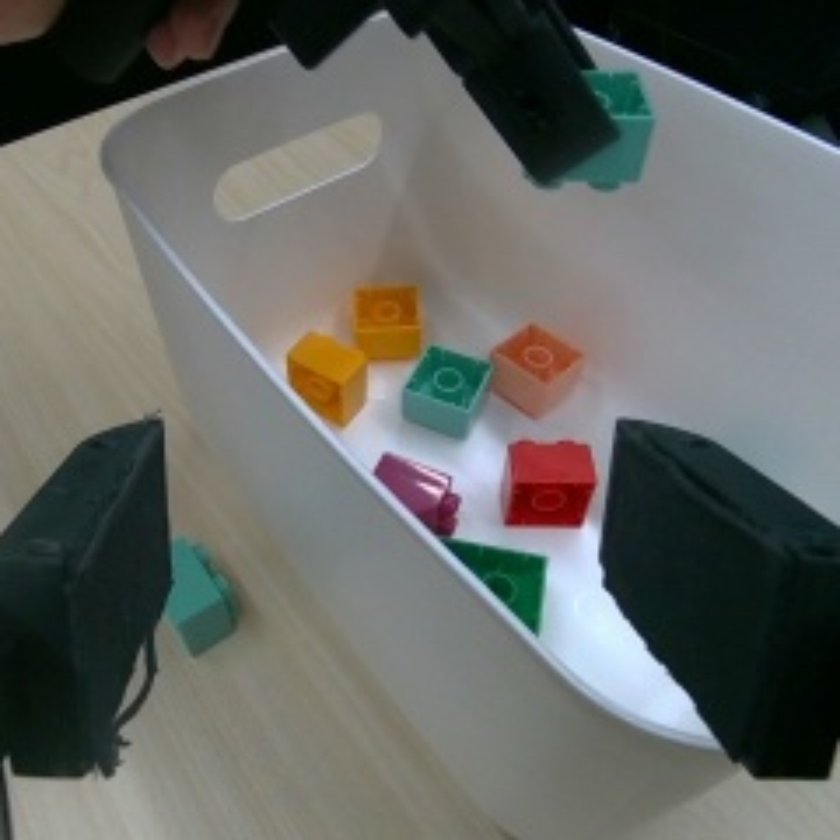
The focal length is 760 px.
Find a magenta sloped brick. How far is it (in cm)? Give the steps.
Location: (418, 488)
Edges: (383, 455), (458, 519)
Span in pixels = sqrt((458 - 383)^2 + (519 - 455)^2) = 99 px
True span: about 3.8 cm
Distance = focal length * true span / span in pixels = 760 * 3.8 / 99 = 29.2 cm
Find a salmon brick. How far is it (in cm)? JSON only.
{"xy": [537, 369], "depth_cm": 33.7}
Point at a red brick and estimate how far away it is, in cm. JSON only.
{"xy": [547, 481], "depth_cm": 28.9}
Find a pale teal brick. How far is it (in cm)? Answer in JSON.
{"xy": [446, 386], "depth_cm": 34.5}
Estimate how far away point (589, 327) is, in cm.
34.0
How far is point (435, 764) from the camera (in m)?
0.262
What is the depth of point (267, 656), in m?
0.290
